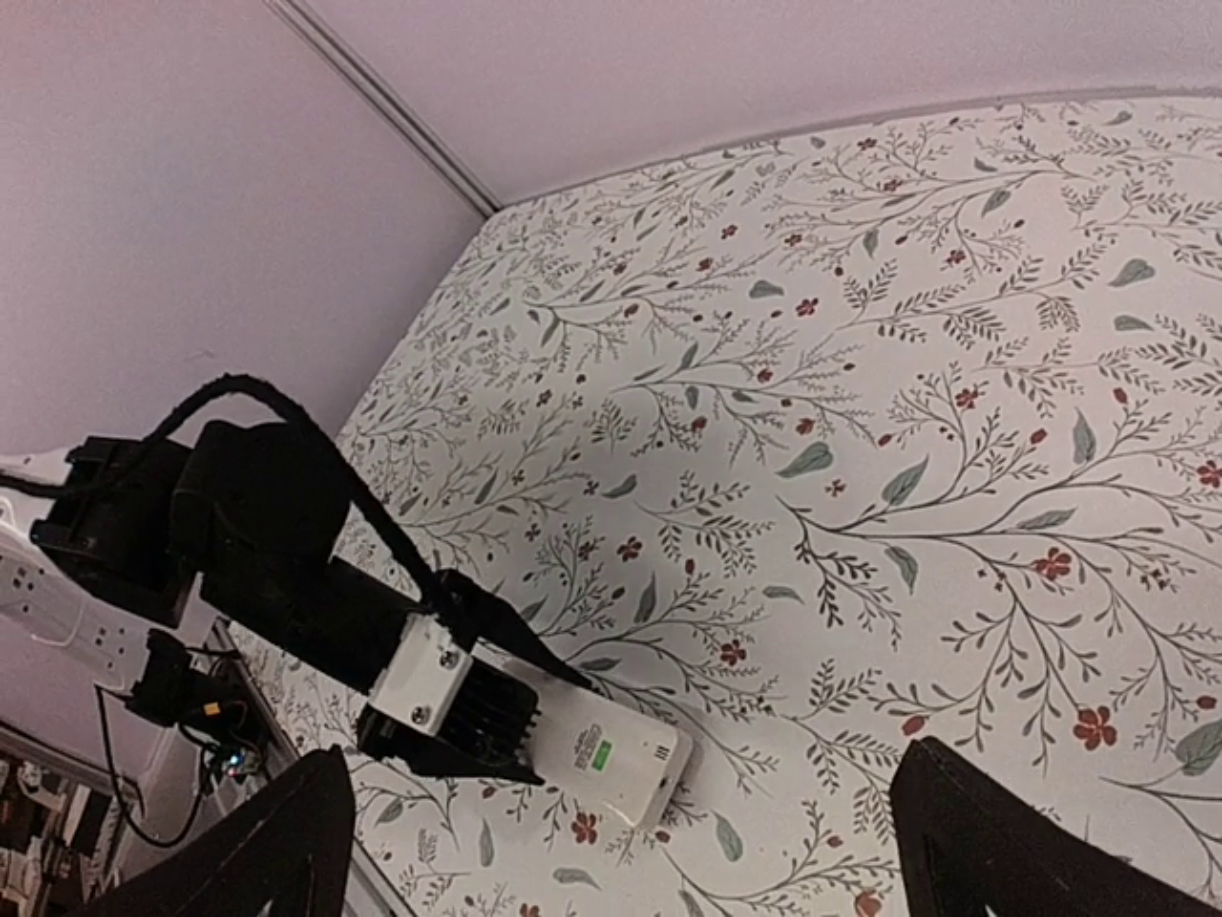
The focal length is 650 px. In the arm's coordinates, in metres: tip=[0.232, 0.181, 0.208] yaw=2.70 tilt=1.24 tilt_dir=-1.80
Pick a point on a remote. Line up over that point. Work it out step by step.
Remote: at (611, 749)
Spot straight below the gripper: (876, 860)
Gap right in the image ≈ -0.118 m
Gap up in the image ≈ 0.074 m
Image right, in the arm's axes = (cos(yaw), sin(yaw)) = (cos(2.70), sin(2.70)) = (-0.904, 0.427)
Image up, in the arm's axes = (-sin(yaw), cos(yaw)) = (-0.427, -0.904)
Move = gap right × image right + gap up × image up = -0.118 × (-0.904, 0.427) + 0.074 × (-0.427, -0.904) = (0.075, -0.117) m
Target = tip + move = (0.232, 0.181) + (0.075, -0.117) = (0.307, 0.064) m
Distance to move = √(0.075² + (-0.117)²) = 0.139 m
Lined up before the move (within 0.02 m)? 0.139 ≥ 0.02, so no
